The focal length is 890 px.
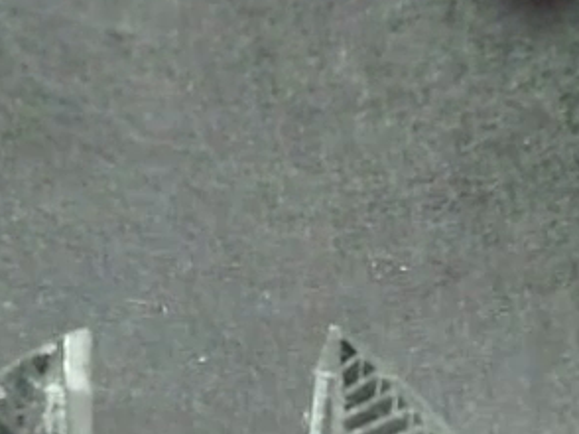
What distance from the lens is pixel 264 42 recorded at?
0.171 meters

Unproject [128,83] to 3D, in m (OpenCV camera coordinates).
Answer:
(-0.030, -0.025, 0.169)

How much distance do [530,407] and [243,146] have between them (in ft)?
0.268

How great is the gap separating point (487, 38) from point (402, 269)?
4.7 centimetres

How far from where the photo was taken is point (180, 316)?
0.592ft

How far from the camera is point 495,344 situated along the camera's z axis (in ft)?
0.625

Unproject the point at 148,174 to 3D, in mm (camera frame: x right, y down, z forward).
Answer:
(-27, -8, 173)

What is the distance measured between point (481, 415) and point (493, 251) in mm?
35

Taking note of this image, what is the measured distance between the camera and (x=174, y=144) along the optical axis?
0.173 m

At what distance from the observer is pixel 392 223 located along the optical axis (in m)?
0.182

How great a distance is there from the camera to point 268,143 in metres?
0.175

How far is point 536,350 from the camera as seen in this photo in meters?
0.192

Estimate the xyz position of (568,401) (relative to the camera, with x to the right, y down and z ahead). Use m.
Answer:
(0.057, 0.038, 0.196)

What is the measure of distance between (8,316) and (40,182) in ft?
0.094

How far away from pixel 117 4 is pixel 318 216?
5.6 cm

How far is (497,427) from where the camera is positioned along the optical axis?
0.640 ft

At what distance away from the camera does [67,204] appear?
172 mm

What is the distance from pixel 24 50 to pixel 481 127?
0.089m
